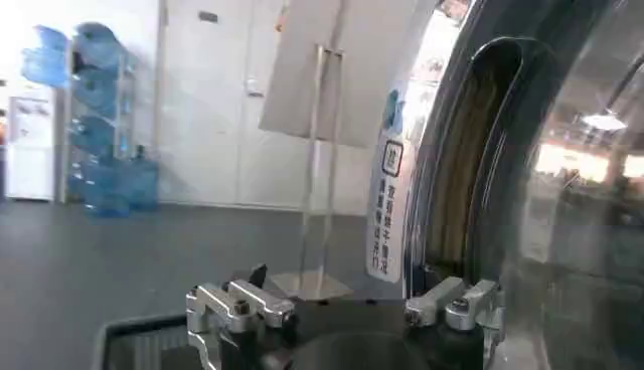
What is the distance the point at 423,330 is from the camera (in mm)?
136

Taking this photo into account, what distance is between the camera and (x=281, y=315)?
0.428 feet

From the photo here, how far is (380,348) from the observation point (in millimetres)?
122

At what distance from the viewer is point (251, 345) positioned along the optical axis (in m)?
0.12

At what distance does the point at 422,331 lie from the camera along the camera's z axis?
135 mm

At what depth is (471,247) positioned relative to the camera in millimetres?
261

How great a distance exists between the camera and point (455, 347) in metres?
0.13

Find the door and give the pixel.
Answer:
(487,151)
